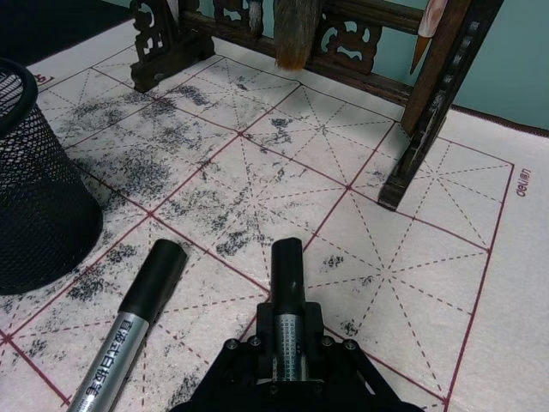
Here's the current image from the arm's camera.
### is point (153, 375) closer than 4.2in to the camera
no

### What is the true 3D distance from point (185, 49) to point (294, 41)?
6.3in

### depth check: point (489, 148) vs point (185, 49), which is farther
point (185, 49)

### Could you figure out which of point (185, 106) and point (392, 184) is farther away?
point (185, 106)

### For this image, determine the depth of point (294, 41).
8.6in

